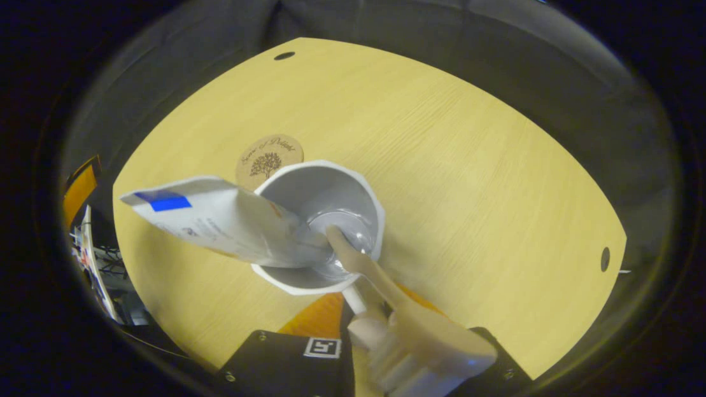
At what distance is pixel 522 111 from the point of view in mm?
284

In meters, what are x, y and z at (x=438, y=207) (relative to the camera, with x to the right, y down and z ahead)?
(0.088, 0.010, 0.196)

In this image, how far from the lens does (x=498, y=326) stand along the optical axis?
0.137 metres

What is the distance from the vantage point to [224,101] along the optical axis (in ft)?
1.036

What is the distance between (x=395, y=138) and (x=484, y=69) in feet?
1.044

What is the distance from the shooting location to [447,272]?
170 mm

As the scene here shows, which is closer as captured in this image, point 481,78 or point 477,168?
point 477,168

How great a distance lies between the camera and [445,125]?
0.235m

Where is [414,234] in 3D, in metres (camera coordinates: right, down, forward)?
(0.059, 0.040, 0.188)

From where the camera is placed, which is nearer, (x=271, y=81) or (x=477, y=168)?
(x=477, y=168)

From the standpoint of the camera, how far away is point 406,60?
0.306 m

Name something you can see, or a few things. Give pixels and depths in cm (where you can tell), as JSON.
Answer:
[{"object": "toothbrush", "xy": [373, 277]}, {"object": "white cup", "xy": [316, 220]}, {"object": "round coaster", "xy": [269, 156]}, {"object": "toothpaste tube", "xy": [214, 220]}, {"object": "wooden desktop", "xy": [481, 175], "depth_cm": 20.3}]

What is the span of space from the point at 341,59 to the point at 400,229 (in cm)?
38.1

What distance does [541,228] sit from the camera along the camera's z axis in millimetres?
169

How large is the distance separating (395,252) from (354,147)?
0.461ft

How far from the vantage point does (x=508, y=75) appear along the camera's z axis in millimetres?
246

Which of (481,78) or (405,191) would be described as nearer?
(405,191)

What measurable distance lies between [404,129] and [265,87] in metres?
0.283
